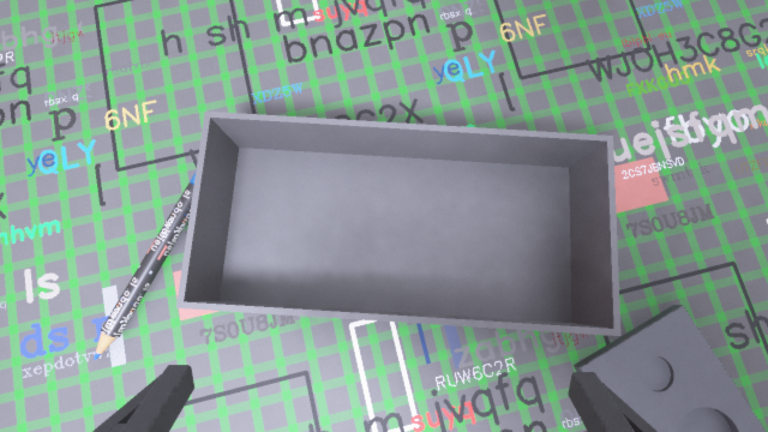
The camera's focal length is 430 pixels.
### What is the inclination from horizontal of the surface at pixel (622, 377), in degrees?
approx. 0 deg

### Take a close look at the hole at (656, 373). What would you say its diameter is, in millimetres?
approx. 21 mm

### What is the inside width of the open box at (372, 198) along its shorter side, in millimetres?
approx. 101 mm

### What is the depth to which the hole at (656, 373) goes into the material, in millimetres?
approx. 3 mm

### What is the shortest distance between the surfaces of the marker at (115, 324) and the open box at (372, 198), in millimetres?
approx. 9 mm

